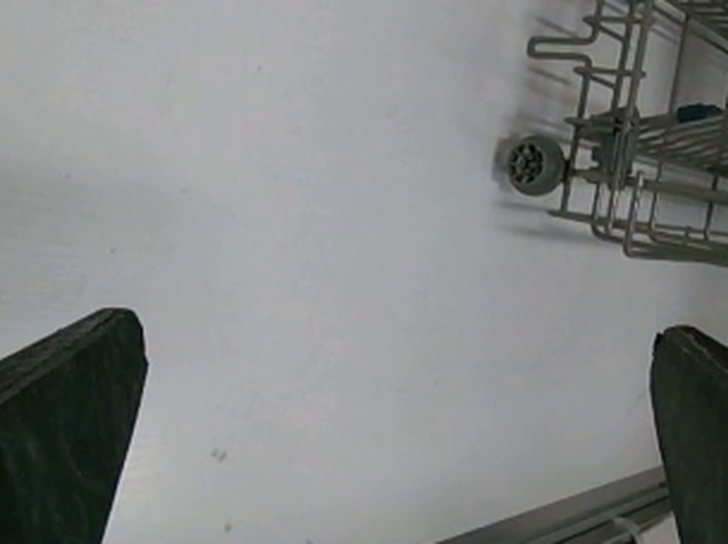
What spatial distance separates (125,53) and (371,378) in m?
0.229

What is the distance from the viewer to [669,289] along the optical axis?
31.54 inches

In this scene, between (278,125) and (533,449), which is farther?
(533,449)

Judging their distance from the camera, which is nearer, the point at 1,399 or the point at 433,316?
the point at 1,399

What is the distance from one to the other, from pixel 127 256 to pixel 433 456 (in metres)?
0.270

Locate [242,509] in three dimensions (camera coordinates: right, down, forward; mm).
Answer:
(-57, 113, 458)

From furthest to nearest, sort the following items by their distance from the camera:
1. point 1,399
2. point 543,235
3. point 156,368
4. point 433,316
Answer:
point 543,235
point 433,316
point 156,368
point 1,399

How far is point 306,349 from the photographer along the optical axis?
0.467m

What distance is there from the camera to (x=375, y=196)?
48.0cm

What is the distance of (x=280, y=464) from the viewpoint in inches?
18.53

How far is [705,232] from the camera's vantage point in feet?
2.465

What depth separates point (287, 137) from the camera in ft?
1.393

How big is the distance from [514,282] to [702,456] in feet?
1.592

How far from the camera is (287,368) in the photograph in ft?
1.508

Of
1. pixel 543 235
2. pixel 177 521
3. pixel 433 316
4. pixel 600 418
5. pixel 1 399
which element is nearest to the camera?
pixel 1 399

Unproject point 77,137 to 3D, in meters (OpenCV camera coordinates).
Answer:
(-0.104, -0.049, 0.347)

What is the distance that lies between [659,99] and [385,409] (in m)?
0.347

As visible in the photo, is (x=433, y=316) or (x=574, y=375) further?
(x=574, y=375)

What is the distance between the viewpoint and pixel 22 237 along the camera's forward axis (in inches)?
13.38

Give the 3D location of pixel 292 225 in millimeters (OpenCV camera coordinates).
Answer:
(-33, -22, 440)

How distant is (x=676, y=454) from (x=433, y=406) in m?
0.434

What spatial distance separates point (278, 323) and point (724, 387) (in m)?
0.347

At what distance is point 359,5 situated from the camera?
0.440 meters
